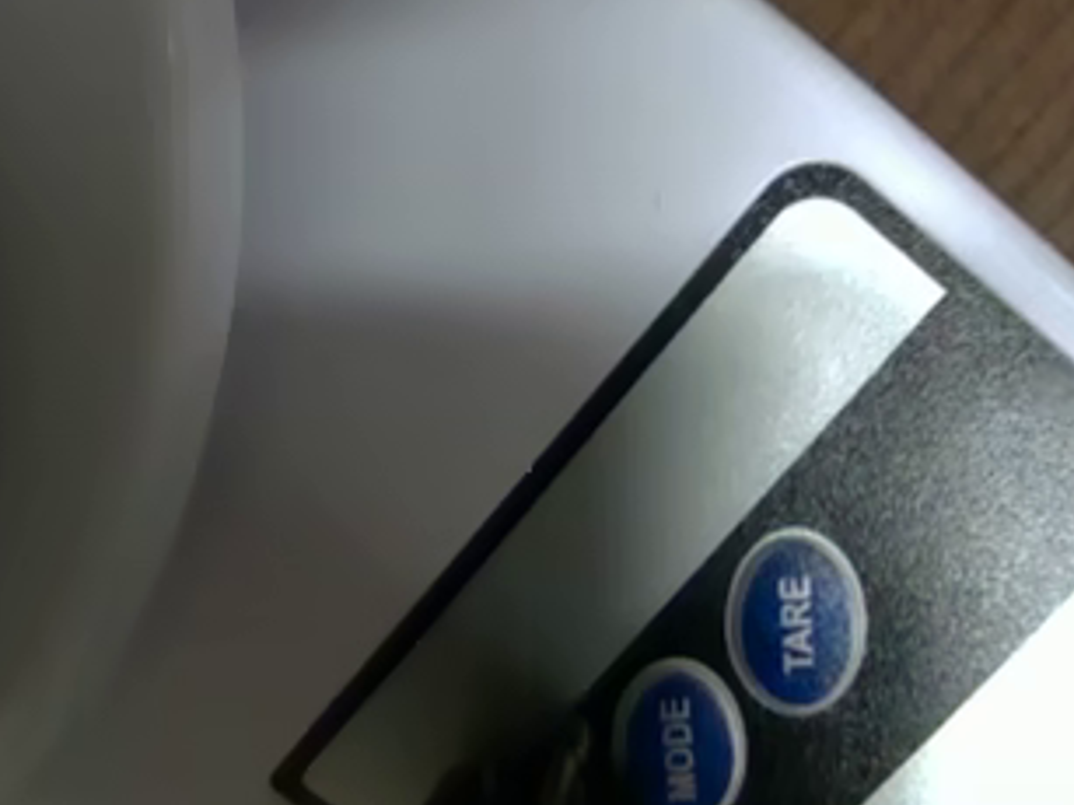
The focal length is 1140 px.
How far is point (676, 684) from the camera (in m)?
0.092
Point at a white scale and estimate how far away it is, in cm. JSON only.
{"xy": [627, 348], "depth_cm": 8.7}
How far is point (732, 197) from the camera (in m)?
0.084
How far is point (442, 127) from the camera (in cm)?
8.5
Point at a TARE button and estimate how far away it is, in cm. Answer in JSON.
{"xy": [799, 600], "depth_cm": 9.0}
